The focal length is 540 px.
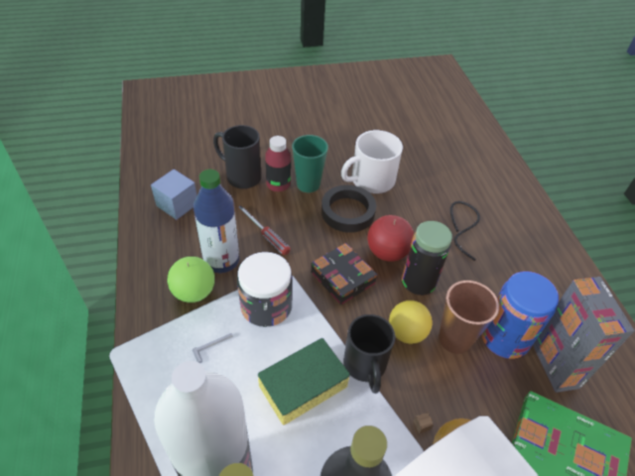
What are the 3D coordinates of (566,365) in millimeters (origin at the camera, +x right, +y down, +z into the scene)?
(362, 186, 784)

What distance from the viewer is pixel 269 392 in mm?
758

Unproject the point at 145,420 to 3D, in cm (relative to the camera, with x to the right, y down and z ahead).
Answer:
(-24.4, 26.0, 76.4)

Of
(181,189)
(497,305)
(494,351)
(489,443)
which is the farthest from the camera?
(181,189)

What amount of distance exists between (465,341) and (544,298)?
0.130m

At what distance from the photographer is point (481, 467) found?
0.900ft

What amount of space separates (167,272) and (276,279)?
231 mm

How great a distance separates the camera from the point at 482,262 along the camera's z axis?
98.0 centimetres

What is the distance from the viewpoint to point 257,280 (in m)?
0.813

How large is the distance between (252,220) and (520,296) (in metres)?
0.490

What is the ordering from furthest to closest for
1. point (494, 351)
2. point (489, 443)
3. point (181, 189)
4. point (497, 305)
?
point (181, 189) > point (494, 351) > point (497, 305) > point (489, 443)

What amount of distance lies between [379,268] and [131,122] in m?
0.652

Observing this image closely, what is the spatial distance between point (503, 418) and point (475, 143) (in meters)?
0.634

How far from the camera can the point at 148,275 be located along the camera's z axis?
0.929m

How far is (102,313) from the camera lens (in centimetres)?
196.0

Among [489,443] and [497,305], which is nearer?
[489,443]

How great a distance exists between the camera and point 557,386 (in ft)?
2.668

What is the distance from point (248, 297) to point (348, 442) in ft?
0.831

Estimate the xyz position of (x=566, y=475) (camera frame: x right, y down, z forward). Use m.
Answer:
(0.331, 0.317, 0.718)

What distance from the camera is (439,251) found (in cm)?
83.3

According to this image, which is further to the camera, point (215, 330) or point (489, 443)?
point (215, 330)

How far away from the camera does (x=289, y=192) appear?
3.523 feet
